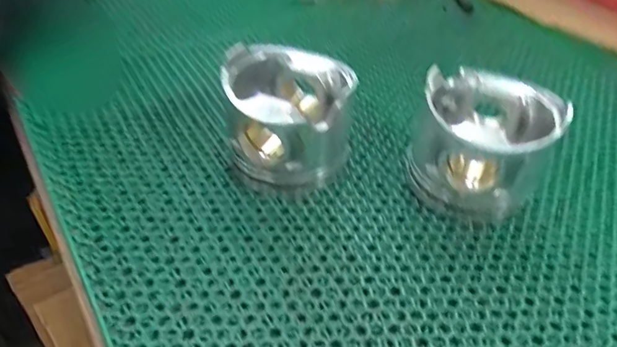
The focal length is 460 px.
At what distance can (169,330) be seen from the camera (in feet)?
1.04

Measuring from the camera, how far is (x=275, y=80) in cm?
42.5

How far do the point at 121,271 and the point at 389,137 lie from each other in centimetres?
28.3

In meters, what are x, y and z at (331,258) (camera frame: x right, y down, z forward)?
(0.019, 0.068, 0.365)

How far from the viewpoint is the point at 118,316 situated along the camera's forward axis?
323 mm

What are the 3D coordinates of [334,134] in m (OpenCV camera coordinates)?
(0.022, -0.033, 0.384)

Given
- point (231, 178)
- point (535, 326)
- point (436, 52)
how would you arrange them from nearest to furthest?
point (535, 326), point (231, 178), point (436, 52)

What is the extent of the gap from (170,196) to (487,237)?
277 millimetres

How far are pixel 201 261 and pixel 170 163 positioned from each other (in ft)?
0.40

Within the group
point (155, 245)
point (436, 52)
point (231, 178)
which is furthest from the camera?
point (436, 52)

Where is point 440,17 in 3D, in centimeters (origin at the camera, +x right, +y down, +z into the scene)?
(19.8, -23.5, 68.4)

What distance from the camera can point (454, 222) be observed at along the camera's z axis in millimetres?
399

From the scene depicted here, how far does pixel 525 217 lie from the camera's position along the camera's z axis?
40.3cm

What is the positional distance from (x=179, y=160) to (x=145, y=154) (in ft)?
0.11

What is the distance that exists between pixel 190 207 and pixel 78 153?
0.13 m

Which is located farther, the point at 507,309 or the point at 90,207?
the point at 90,207

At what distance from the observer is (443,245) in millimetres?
380

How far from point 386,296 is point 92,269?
8.92 inches

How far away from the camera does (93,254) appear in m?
0.36

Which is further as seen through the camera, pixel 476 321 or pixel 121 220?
pixel 121 220

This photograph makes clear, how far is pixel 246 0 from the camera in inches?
35.88

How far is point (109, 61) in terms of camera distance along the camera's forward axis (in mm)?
621
